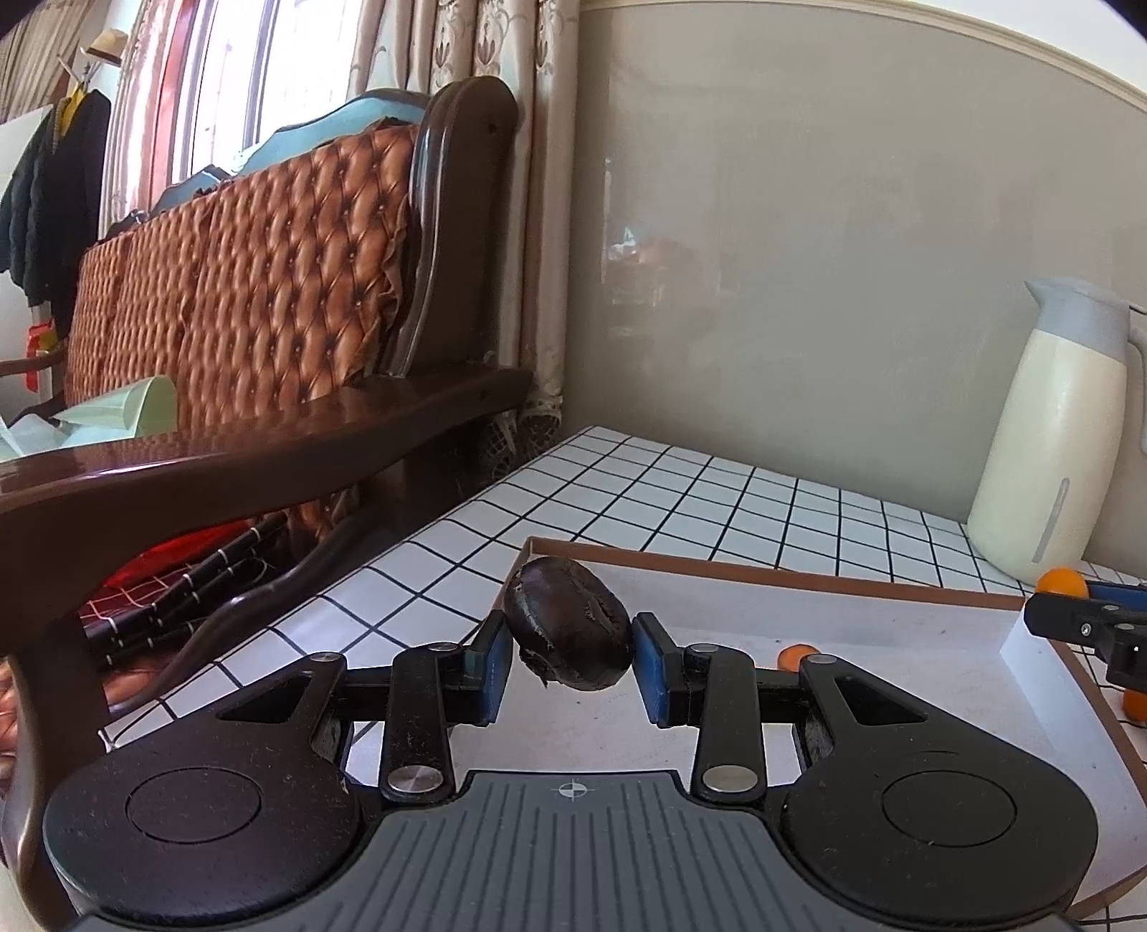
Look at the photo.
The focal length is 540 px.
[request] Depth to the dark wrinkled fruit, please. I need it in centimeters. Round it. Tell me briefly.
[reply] About 13 centimetres from the camera.
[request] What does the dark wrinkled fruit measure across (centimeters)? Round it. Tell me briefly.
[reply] roughly 4 centimetres
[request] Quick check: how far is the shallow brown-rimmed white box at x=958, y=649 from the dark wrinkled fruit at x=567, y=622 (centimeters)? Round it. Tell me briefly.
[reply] Somewhere around 29 centimetres.
